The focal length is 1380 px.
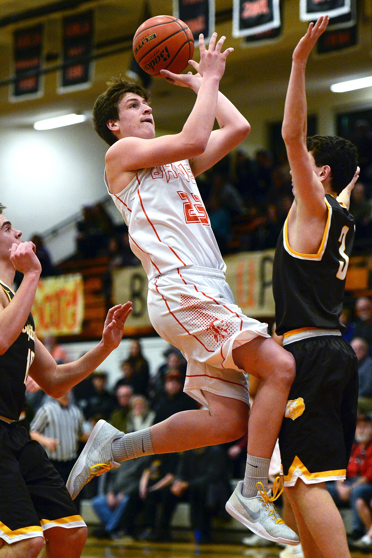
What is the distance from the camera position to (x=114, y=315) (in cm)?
762

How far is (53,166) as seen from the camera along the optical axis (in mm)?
32000

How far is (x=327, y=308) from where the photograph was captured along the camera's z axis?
6629mm

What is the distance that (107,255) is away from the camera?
28.8 meters

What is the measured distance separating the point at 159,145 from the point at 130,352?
15274 mm

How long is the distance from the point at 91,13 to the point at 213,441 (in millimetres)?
16035

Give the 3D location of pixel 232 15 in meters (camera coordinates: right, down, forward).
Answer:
(0.77, -4.36, 22.80)

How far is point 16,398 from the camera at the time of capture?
6719mm

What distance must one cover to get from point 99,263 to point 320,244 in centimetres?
2148

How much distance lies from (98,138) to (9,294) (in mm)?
26336

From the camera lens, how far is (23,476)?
258 inches

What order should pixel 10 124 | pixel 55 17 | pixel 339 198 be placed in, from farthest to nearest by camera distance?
1. pixel 10 124
2. pixel 55 17
3. pixel 339 198

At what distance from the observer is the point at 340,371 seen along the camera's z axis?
6434mm

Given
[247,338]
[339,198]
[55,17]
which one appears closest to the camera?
[247,338]

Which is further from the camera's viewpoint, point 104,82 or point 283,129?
point 104,82

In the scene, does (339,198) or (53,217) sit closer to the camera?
(339,198)

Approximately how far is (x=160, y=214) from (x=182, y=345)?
0.66 meters

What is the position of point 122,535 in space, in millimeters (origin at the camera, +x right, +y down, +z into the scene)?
(-825, 3320, 17859)

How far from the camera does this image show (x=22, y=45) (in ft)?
76.5

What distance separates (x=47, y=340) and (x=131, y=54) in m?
5.57

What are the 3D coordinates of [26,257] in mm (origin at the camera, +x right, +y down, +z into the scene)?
(-746, -99, 6469)

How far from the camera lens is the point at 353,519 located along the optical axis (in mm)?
14648
